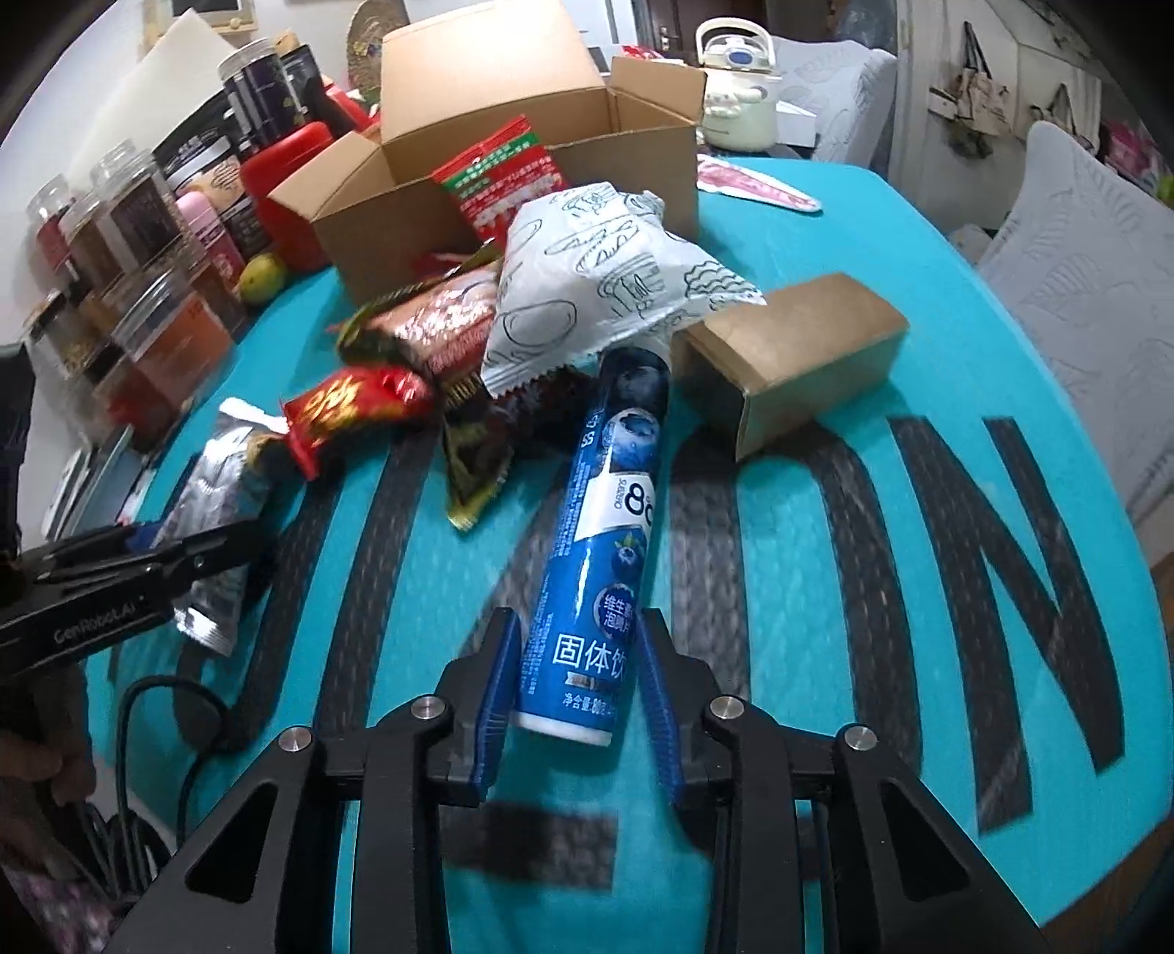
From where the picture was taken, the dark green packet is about 16.2 centimeters away.
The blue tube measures 2.6 centimeters across.
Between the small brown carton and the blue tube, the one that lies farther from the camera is the small brown carton.
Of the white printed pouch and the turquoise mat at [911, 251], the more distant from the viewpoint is the turquoise mat.
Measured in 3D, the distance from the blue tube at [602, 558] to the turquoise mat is 32.6 centimeters.
